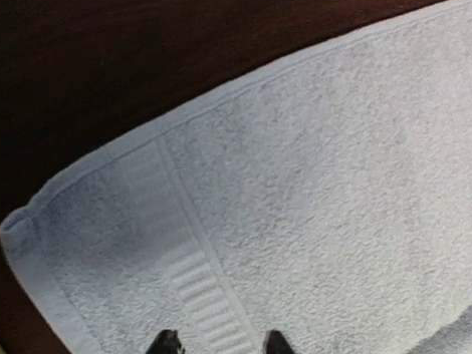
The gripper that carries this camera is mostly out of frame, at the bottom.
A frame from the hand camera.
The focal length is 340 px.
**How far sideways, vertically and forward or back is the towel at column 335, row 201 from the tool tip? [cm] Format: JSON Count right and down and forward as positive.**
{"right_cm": 4.9, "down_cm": -1.8, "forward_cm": 5.9}

